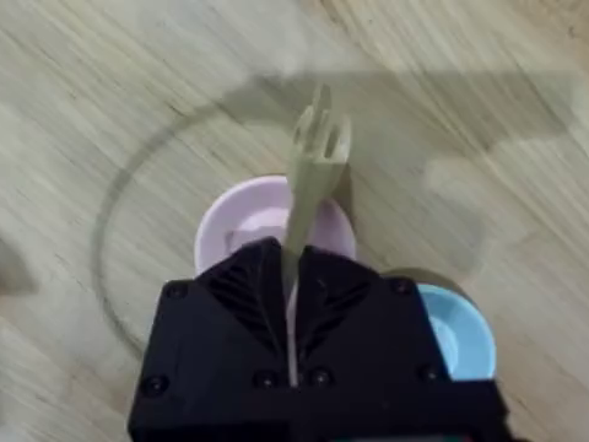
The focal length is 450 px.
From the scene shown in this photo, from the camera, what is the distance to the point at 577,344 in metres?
0.235

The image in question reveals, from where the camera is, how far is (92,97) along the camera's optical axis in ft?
0.707

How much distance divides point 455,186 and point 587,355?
0.115 meters

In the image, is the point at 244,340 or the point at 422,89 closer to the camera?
the point at 244,340

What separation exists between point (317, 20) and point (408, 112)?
61mm

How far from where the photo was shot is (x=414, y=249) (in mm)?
227

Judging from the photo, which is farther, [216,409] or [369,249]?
[369,249]

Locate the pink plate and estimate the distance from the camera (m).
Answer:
(233, 221), 0.218 m

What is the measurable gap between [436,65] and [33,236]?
0.217 m

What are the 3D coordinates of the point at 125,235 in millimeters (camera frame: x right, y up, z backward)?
(-86, -7, -228)

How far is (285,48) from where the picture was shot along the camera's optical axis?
0.210m

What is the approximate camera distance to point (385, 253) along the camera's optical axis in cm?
22.8

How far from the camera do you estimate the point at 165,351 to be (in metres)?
0.135

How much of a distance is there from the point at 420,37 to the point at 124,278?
18.8 centimetres

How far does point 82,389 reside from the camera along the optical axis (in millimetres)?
245

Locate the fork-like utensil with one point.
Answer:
[317,161]

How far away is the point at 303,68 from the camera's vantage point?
0.694 feet

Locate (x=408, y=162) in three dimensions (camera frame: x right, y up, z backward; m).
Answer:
(0.055, 0.028, -0.219)

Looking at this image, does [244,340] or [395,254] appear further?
[395,254]
